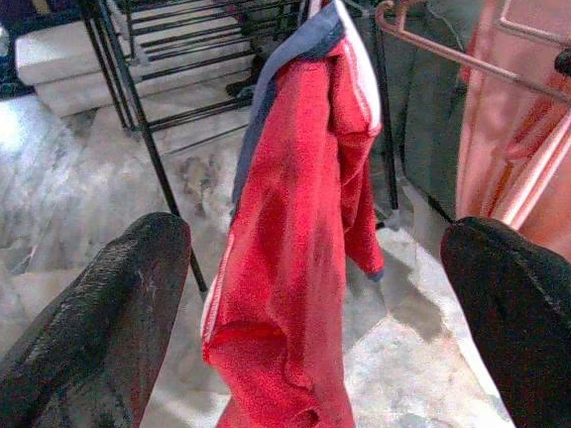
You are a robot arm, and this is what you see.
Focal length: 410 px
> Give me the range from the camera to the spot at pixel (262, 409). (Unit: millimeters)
201 mm.
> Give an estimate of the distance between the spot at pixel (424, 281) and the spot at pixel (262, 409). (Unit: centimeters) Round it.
84 cm.
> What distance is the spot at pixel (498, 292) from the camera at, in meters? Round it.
0.08 m.
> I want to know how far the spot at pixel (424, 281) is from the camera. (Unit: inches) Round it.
38 in.
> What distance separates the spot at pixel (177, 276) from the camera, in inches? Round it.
4 in.
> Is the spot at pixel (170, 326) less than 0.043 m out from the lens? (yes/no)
No.
